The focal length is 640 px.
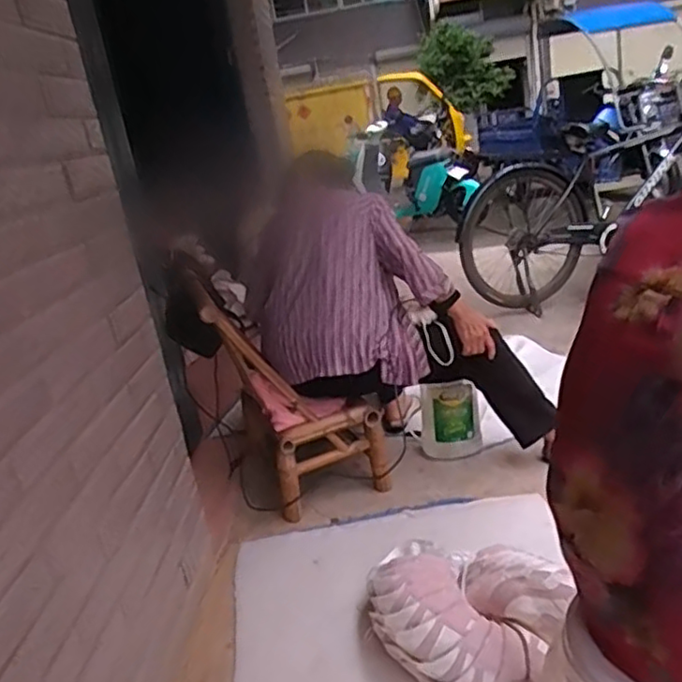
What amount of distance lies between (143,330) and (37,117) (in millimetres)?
413

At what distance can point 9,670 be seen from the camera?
2.330ft

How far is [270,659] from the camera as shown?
3.890 ft

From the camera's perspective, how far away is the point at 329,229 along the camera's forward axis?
1.69 m

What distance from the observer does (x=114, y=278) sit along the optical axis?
3.676 feet

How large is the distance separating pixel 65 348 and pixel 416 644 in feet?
2.37

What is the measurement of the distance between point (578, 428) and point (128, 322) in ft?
2.63

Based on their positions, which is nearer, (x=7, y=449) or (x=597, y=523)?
(x=597, y=523)

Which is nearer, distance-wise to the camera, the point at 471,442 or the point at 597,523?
the point at 597,523

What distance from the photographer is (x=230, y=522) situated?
63.78 inches

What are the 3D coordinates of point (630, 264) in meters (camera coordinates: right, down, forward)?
(0.287, -0.076, 0.639)

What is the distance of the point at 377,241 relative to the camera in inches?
65.96

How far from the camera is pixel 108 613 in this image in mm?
942

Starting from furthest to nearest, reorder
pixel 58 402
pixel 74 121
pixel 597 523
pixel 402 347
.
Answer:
pixel 402 347 > pixel 74 121 > pixel 58 402 > pixel 597 523

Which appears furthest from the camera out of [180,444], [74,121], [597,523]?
[180,444]

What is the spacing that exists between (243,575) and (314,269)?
2.486 feet

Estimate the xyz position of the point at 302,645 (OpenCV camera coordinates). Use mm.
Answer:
(-73, 570, 1204)

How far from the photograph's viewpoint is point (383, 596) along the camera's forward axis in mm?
1157

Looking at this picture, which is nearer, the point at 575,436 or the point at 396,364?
the point at 575,436

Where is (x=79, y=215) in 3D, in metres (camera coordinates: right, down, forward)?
(-0.425, -0.203, 1.043)

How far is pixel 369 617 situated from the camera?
119.8 cm

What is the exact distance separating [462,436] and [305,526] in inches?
19.84

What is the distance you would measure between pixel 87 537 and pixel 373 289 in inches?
37.12
